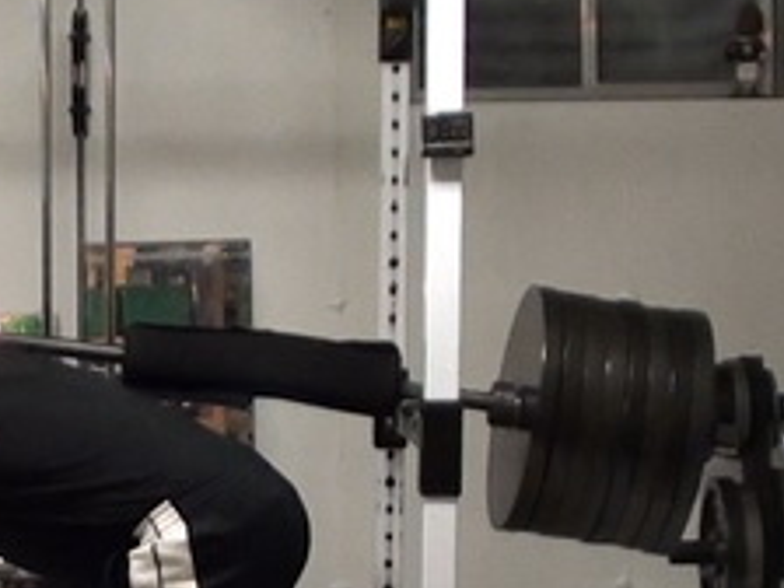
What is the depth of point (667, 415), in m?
3.021
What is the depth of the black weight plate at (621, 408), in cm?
300.6
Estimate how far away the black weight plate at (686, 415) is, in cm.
303.9
